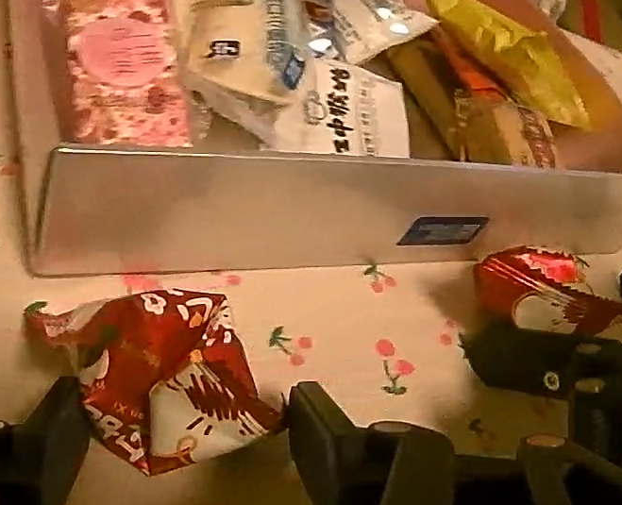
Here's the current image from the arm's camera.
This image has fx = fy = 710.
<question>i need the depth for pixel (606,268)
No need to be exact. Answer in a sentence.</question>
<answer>Pixel (606,268) has a depth from the camera of 11in.</answer>
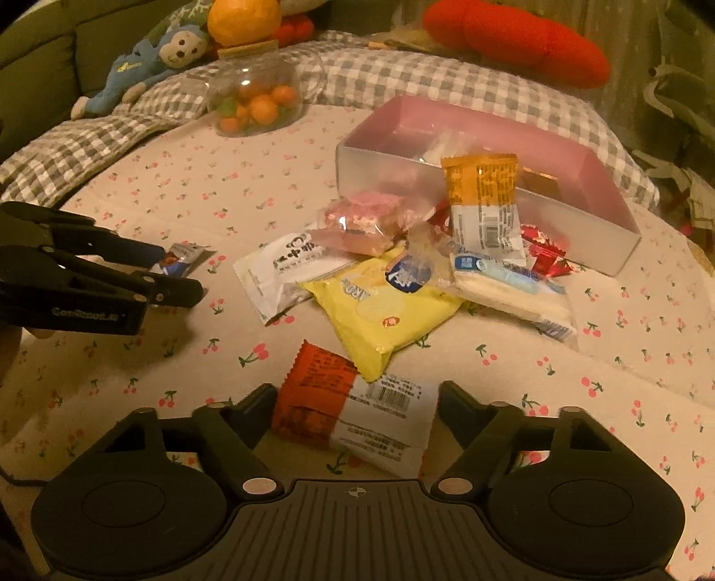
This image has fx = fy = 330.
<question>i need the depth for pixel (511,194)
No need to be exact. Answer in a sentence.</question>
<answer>Pixel (511,194) has a depth from the camera of 7in.</answer>
